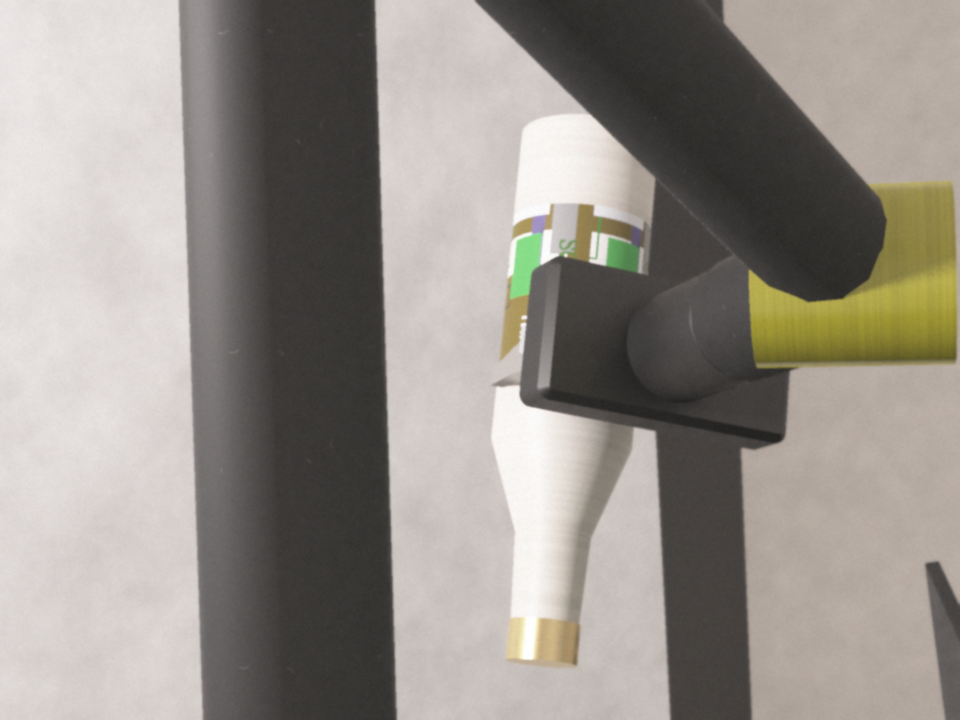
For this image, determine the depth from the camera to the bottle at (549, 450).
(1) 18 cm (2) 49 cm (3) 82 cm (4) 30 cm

(3)

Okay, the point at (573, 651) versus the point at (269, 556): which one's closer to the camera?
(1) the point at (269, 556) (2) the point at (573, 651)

(1)

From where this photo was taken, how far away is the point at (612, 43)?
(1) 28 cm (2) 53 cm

(2)

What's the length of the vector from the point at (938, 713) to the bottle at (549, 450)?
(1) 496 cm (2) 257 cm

(2)

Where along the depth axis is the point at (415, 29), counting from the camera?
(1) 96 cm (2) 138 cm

(2)

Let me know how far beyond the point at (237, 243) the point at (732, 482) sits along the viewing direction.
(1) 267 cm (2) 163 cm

(1)

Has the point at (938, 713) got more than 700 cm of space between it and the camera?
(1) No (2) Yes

(1)

